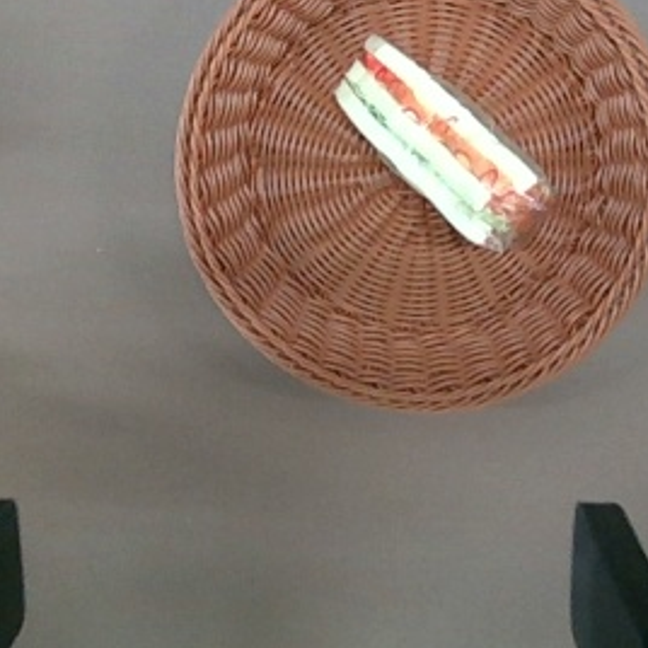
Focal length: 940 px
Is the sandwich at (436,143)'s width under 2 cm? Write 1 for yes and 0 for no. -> 0
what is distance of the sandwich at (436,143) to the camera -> 50.5 cm
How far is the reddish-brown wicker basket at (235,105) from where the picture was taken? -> 57.2 cm
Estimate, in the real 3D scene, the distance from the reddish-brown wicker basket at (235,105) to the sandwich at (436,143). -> 13.8 cm
